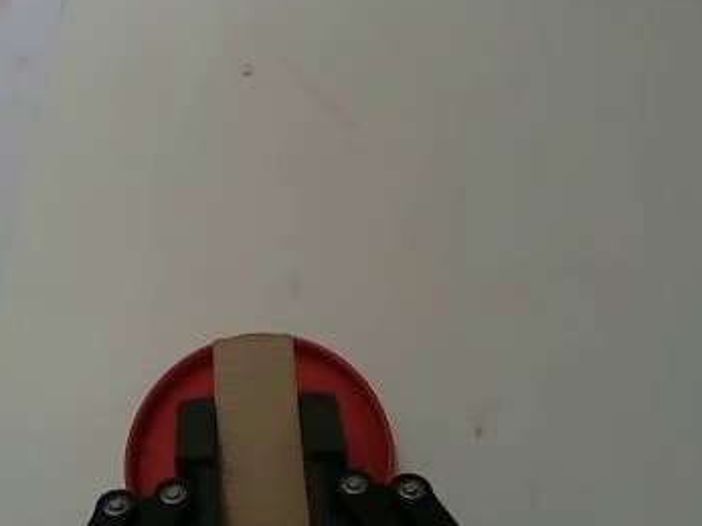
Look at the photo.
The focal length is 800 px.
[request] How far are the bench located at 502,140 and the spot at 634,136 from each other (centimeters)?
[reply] About 3.9 centimeters
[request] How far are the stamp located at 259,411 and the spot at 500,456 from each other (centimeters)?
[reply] About 6.8 centimeters
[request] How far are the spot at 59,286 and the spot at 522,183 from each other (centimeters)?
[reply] About 14.3 centimeters
